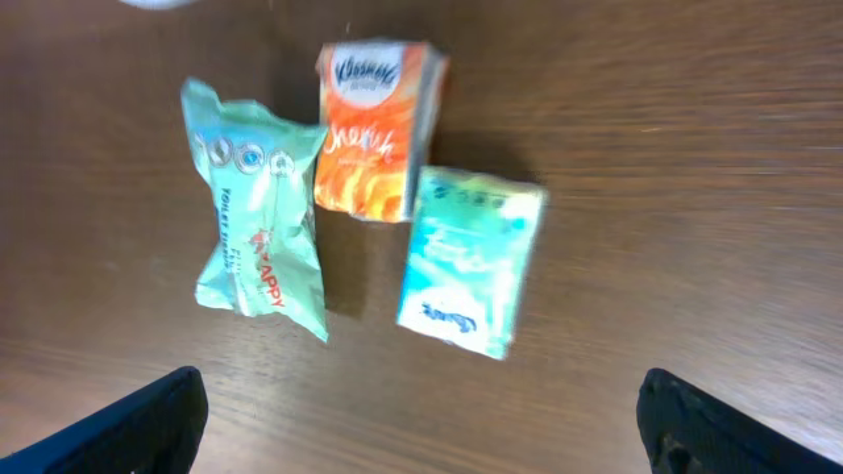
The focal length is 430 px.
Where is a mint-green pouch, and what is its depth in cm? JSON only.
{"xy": [253, 149], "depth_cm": 20.4}
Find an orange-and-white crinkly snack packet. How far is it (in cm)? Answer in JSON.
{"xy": [382, 74], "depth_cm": 18.4}
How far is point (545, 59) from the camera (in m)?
0.184
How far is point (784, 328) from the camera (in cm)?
16.9
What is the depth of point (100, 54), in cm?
29.2
